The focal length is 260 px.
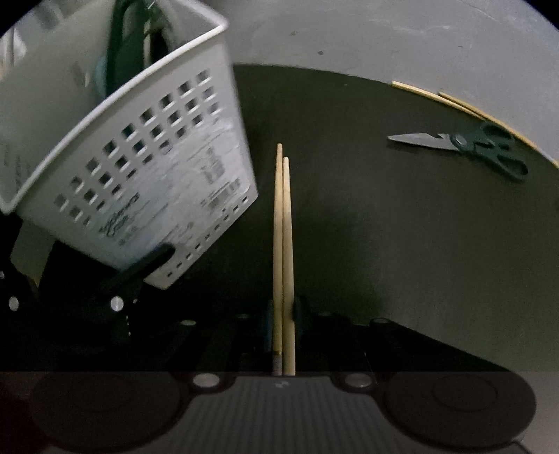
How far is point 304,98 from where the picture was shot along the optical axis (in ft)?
0.836

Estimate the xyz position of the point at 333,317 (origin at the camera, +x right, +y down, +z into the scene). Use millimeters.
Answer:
(19, 29, 95)

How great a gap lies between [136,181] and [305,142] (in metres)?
0.165

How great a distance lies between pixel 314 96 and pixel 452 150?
0.527 feet

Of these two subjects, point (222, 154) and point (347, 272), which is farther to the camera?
point (347, 272)

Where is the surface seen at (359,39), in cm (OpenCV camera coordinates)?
(8.6, -22.8, 21.9)

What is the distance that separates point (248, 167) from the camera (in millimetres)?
172

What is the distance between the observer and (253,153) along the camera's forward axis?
22.9cm

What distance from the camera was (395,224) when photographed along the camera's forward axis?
0.633 feet

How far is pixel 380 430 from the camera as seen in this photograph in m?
0.039

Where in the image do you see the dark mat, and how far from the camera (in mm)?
(401, 244), 186 mm

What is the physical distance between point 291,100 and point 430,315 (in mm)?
249

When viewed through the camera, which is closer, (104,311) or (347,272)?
(104,311)

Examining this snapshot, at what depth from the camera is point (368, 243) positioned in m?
0.189

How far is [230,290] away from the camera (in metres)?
0.184

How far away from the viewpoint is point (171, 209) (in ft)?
0.456

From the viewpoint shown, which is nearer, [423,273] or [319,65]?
[423,273]

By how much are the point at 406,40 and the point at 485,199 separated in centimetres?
19.0
